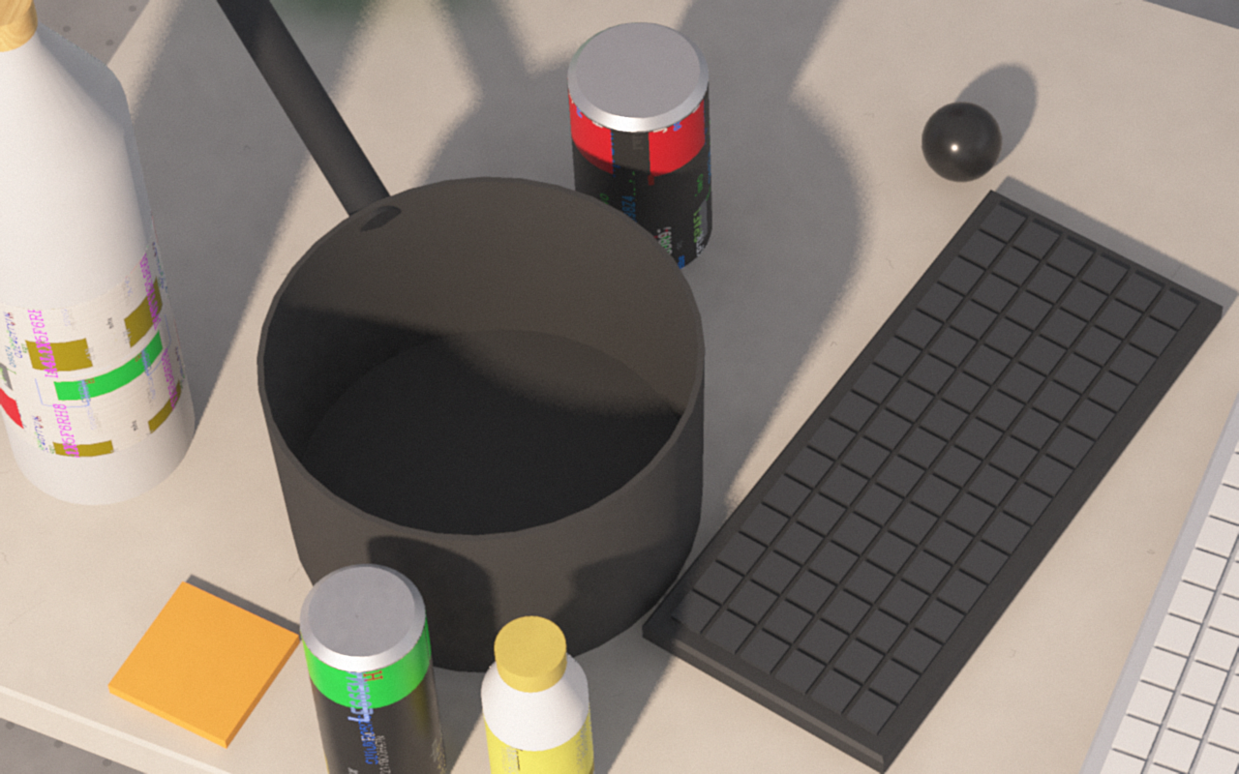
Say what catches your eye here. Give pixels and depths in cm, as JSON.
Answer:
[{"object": "keyboard", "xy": [932, 480], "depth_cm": 182.5}, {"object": "can", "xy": [372, 673], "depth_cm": 164.7}]

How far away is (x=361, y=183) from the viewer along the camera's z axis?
1.811 metres

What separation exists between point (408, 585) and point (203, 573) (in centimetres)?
19.6

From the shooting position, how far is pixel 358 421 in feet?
6.142

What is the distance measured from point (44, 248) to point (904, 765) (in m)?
0.443

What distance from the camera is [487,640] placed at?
69.61 inches

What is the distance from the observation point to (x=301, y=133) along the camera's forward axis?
6.002 ft

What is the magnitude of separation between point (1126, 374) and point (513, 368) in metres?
0.291

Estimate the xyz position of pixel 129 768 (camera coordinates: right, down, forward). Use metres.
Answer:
(-0.356, 0.277, 2.863)

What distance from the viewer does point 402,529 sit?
1703 mm

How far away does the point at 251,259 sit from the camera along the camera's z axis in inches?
76.18

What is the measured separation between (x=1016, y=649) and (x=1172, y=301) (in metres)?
0.201

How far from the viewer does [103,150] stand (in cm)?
167.3

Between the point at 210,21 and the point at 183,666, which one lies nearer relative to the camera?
the point at 183,666

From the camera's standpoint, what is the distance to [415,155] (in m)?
1.969

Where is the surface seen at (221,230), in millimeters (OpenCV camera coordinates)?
(-197, -77, 1946)

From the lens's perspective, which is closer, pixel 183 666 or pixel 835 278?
pixel 183 666

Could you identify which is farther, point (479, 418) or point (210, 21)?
point (210, 21)
